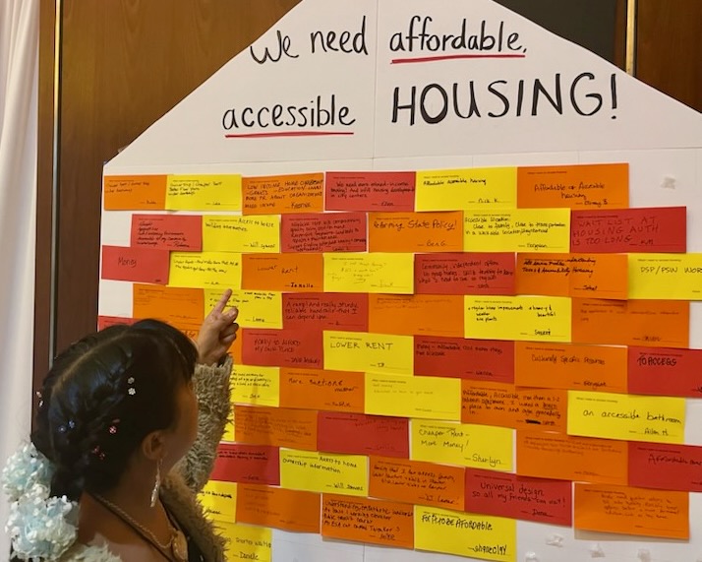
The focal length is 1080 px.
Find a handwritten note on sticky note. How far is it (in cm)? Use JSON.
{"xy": [626, 416], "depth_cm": 181.5}
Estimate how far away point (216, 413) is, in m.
1.95
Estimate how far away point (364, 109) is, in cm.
196.0
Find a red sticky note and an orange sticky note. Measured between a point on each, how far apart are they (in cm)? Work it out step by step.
Red sticky note: pixel (629, 230), depth ≈ 181.0 cm
Orange sticky note: pixel (631, 322), depth ≈ 181.1 cm
Difference across the image ≈ 15.4 cm
Depth difference = 181.1 − 181.0 = 0.1 cm
Distance = √(difference across the image² + depth difference²) = √(15.4² + 0.1²) = 15.4 cm
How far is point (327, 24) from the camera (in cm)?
197.8
